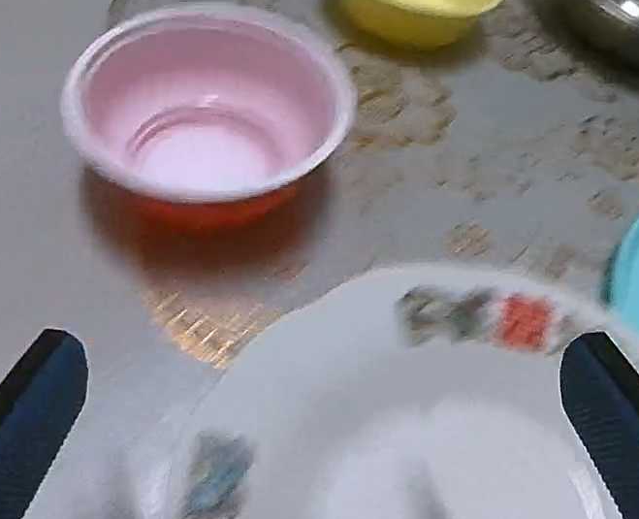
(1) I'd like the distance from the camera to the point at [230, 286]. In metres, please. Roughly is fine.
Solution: Around 0.24 m.
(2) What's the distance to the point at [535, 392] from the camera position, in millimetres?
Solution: I'd estimate 213 mm.
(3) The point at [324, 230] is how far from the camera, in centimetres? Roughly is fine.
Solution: Roughly 26 cm.
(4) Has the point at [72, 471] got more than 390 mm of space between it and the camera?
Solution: no
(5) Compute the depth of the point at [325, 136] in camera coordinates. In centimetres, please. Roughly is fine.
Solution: The camera is 24 cm from the point at [325, 136].
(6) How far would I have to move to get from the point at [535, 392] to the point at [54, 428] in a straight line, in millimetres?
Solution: ~173 mm
